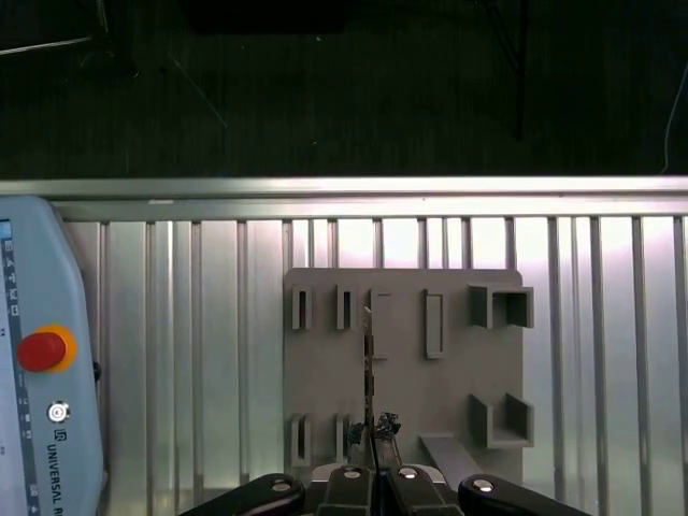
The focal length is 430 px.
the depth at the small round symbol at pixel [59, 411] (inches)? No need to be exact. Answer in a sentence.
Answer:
The range from the camera to the small round symbol at pixel [59, 411] is 13 inches.
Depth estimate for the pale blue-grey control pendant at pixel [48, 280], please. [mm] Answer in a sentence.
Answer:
The pale blue-grey control pendant at pixel [48, 280] is at a depth of 330 millimeters.
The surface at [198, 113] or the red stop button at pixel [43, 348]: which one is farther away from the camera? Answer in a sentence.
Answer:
When the surface at [198, 113] and the red stop button at pixel [43, 348] are compared by camera distance, the farther is the surface at [198, 113].
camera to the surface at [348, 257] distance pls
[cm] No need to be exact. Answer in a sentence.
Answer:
The surface at [348, 257] sits 37 centimeters from the camera.
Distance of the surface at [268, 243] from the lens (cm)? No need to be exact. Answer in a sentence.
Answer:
The range from the camera to the surface at [268, 243] is 37 centimeters.
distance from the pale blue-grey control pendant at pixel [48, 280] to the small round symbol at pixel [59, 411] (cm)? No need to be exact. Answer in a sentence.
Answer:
The pale blue-grey control pendant at pixel [48, 280] and the small round symbol at pixel [59, 411] sit about 10 centimeters from each other.
